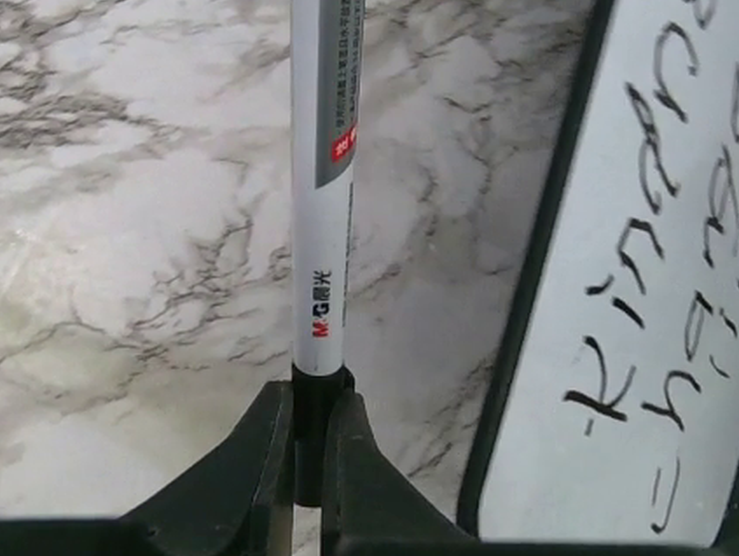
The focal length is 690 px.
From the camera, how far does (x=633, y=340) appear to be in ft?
0.83

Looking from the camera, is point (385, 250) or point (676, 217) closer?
point (676, 217)

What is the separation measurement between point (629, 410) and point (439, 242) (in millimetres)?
149

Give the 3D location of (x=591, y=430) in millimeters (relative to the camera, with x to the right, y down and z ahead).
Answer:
(76, 53, 236)

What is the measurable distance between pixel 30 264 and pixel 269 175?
0.12 m

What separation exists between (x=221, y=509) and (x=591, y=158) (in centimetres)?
16.4

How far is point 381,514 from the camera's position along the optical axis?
79 mm

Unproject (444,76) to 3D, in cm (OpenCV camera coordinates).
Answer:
(4.1, -11.0, 38.4)

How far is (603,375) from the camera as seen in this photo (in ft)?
0.78

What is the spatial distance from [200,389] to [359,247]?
10.9cm

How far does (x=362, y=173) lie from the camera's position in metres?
0.36

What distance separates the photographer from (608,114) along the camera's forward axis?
0.695 feet

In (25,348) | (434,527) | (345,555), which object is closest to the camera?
(345,555)

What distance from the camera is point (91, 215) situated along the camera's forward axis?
31.8 centimetres

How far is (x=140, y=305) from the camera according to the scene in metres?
0.32

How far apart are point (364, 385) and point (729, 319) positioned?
18.5 cm

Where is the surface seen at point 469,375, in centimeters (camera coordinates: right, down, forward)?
(5.5, 5.4, 37.9)

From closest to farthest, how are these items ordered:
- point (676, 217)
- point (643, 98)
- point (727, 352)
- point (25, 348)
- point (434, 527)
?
point (434, 527) → point (643, 98) → point (676, 217) → point (25, 348) → point (727, 352)

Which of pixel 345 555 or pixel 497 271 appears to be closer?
pixel 345 555

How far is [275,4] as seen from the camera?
35.4 cm

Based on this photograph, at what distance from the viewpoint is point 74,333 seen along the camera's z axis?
12.30 inches

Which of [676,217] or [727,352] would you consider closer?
[676,217]

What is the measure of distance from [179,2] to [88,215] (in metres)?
0.11
